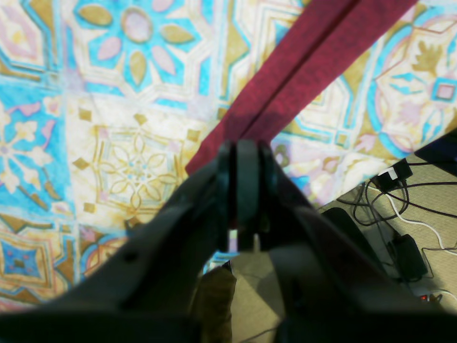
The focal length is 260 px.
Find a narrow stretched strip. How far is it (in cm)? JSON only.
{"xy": [311, 62], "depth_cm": 14.0}
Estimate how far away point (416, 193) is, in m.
0.973
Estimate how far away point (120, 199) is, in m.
0.180
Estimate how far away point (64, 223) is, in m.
0.188
